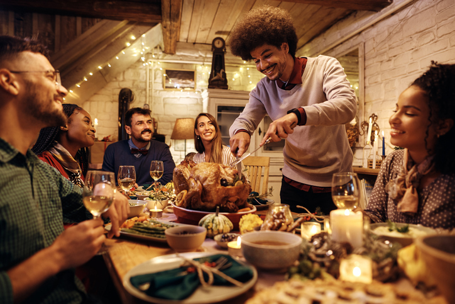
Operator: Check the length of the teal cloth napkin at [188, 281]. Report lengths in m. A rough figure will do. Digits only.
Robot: 0.24
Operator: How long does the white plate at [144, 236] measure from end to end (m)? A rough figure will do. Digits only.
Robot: 0.27
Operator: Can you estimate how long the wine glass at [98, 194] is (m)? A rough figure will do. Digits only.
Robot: 0.23
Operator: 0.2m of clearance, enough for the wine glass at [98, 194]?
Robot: Yes.
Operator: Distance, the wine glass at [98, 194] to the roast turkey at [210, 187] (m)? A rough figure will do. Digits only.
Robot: 0.42
